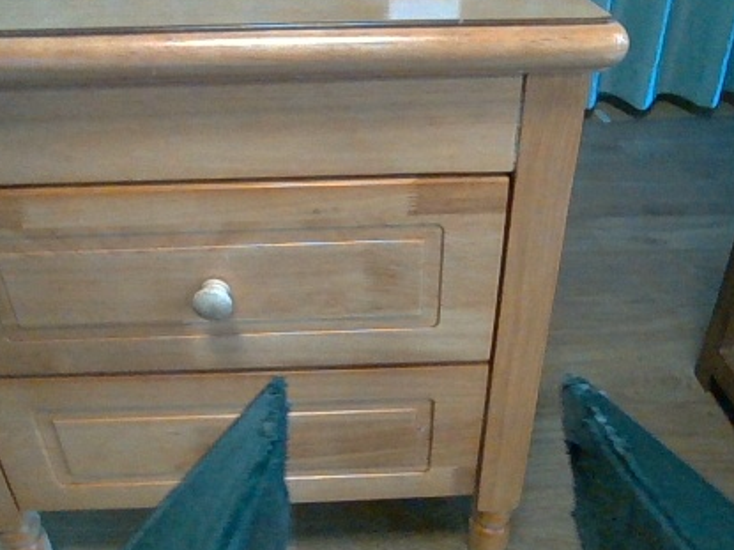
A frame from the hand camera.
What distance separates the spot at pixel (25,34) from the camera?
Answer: Roughly 36.1 centimeters.
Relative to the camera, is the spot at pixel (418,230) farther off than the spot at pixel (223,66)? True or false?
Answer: True.
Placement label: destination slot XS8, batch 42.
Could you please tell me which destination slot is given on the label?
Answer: XS8
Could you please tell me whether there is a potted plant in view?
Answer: No, there is no potted plant in view.
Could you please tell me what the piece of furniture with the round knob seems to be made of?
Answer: Light-coloured wood
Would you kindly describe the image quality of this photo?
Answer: Somewhat soft and grainy
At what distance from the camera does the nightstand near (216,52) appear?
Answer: Roughly 36.2 centimeters.
